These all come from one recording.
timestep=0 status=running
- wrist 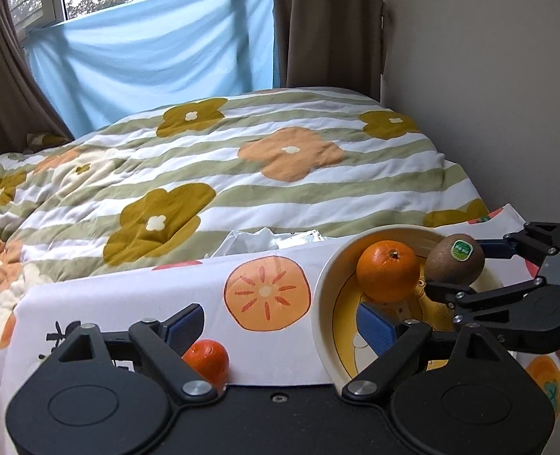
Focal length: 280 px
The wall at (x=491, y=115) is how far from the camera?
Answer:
654 mm
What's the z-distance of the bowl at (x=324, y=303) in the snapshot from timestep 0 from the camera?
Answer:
224 mm
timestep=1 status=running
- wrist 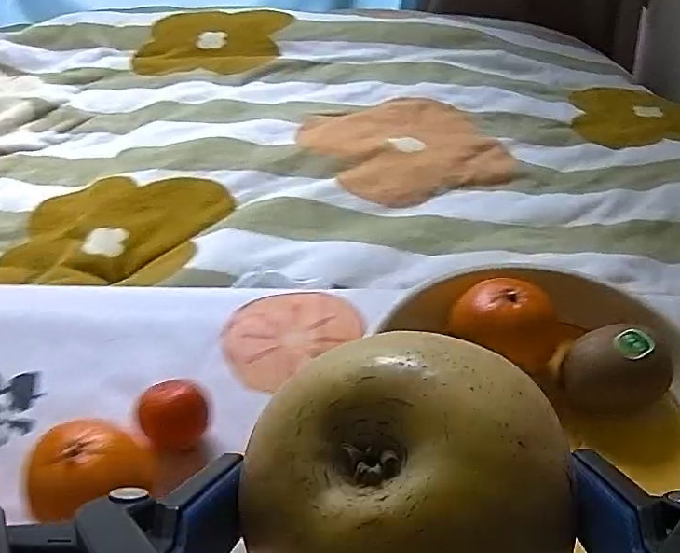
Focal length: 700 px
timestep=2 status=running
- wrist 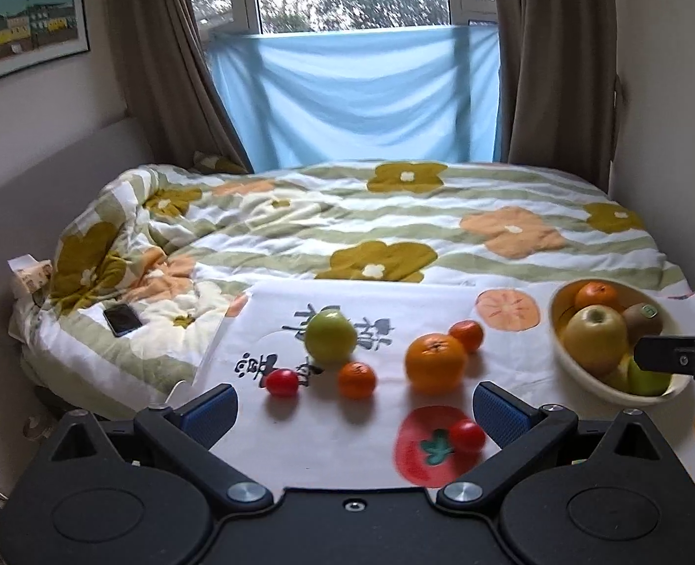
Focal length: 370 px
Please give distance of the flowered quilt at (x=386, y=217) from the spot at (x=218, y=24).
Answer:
1292 mm
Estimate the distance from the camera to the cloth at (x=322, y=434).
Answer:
313 mm
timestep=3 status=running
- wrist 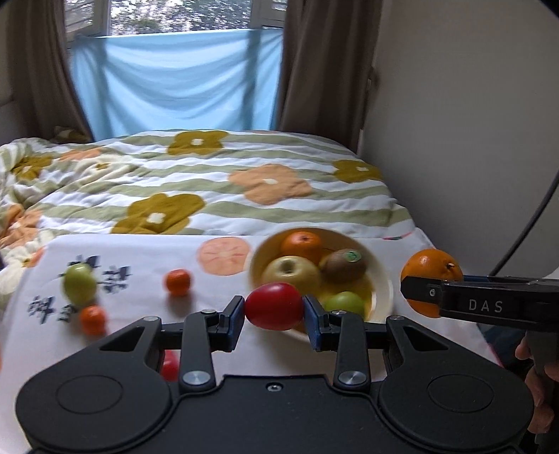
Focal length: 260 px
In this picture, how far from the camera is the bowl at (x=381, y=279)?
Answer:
351 mm
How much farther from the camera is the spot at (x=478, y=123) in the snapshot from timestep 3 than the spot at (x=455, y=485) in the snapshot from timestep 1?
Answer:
553 mm
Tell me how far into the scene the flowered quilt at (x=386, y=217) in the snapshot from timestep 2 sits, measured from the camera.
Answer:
1041 mm
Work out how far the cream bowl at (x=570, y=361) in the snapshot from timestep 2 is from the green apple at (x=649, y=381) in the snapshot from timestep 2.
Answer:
92 mm
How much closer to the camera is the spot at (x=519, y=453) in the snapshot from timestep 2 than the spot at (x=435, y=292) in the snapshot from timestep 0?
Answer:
131 mm
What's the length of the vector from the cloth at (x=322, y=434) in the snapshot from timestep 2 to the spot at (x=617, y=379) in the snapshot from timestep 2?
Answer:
311 mm
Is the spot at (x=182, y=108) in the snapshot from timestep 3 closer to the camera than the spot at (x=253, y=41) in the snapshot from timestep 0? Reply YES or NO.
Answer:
NO
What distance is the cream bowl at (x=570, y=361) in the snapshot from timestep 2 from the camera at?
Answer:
301 mm
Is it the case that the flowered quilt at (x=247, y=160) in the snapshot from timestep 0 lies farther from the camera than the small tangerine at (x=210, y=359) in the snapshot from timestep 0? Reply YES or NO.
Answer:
YES
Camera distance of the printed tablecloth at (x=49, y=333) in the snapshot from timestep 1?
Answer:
389 mm
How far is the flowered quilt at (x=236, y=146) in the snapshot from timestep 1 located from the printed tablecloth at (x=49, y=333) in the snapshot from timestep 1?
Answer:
555 mm
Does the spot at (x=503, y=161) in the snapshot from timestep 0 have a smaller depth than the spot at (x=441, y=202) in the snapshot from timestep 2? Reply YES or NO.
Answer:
YES
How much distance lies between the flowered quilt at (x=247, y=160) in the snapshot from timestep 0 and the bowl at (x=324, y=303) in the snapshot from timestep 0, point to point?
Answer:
586 mm
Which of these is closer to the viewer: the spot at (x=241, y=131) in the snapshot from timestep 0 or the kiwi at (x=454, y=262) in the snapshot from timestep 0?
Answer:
the kiwi at (x=454, y=262) in the snapshot from timestep 0
